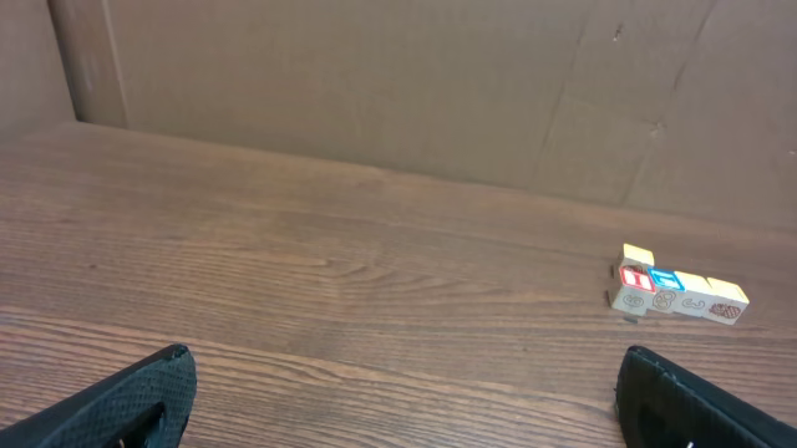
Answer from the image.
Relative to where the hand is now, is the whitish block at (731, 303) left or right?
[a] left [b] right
[b]
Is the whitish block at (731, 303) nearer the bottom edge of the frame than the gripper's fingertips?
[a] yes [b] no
[b]
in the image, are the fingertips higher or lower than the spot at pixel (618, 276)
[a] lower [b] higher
[a]
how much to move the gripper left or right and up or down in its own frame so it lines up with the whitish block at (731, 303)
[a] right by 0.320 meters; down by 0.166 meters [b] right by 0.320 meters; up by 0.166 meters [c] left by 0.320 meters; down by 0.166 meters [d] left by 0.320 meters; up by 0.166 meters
[a]
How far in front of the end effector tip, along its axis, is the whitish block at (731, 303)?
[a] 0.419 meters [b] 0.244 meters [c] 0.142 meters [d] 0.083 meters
[b]
